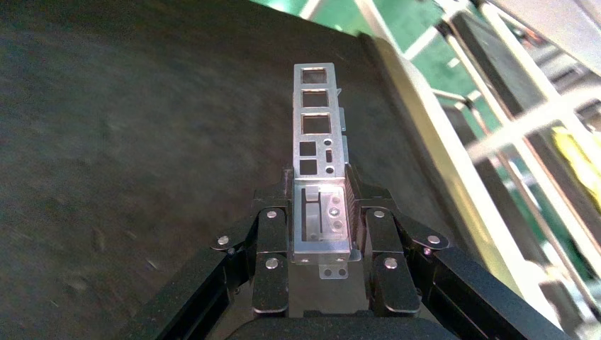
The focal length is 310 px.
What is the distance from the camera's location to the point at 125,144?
188 millimetres

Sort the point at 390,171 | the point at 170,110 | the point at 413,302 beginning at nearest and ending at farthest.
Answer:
the point at 413,302, the point at 170,110, the point at 390,171

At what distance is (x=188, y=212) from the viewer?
0.19m

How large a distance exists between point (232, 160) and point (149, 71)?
0.09 metres

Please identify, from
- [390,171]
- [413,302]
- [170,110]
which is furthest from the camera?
[390,171]

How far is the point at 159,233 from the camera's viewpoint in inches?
7.04

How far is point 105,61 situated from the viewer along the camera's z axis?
204 millimetres

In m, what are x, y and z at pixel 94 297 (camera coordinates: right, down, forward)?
(-0.102, 0.061, 0.151)

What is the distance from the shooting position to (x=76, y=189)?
0.536 ft

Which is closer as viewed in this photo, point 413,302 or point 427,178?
point 413,302

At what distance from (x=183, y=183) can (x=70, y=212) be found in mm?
61

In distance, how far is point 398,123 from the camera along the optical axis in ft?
1.22

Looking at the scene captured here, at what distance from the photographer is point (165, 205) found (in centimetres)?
18.7

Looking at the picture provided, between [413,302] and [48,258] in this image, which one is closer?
[413,302]

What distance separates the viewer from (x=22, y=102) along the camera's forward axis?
0.545 ft

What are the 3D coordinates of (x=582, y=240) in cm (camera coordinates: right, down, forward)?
(66.2, 15.7, 71.9)

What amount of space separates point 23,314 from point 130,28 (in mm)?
192

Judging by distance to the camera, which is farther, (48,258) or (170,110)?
(170,110)

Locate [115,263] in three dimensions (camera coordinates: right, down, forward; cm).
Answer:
(-9.7, 4.7, 16.0)

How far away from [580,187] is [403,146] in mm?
654

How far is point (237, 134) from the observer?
239 millimetres

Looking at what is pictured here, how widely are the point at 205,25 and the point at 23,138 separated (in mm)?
170

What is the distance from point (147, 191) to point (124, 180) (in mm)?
14
